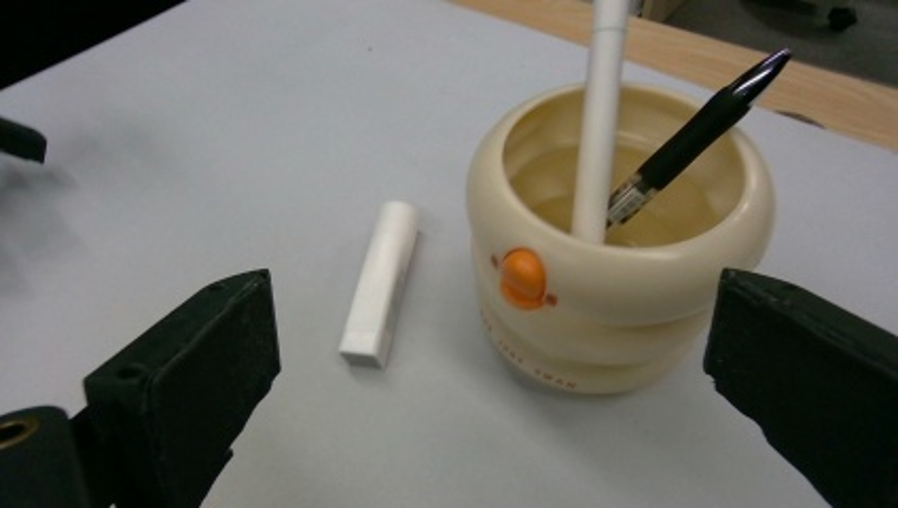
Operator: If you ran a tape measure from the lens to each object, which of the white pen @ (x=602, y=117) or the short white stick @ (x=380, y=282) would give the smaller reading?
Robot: the white pen
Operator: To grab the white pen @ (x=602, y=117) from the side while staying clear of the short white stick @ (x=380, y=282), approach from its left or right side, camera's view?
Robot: right
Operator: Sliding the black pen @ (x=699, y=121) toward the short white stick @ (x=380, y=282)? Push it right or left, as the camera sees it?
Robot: left
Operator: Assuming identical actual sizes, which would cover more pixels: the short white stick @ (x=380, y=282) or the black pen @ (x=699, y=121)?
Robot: the black pen
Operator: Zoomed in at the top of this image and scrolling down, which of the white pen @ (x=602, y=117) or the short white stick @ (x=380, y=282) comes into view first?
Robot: the white pen
